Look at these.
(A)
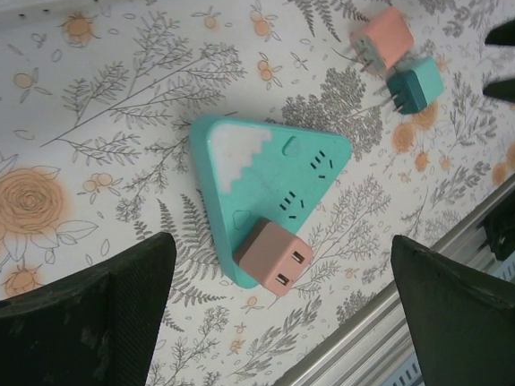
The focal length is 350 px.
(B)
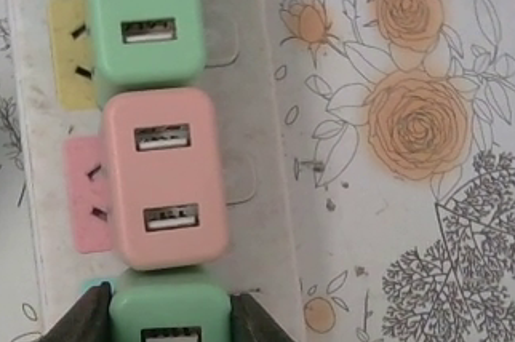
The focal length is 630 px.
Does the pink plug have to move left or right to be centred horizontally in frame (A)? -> left
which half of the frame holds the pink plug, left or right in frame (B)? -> left
